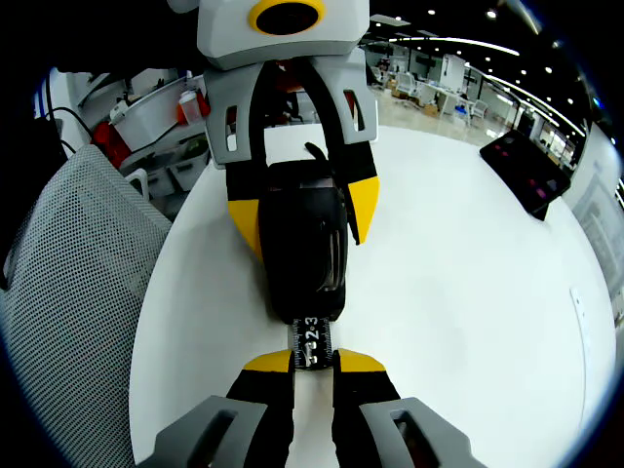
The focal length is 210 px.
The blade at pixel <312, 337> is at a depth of 11.9 centimetres.
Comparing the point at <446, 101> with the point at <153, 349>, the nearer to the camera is the point at <153, 349>.
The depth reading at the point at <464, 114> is 273.1 centimetres.
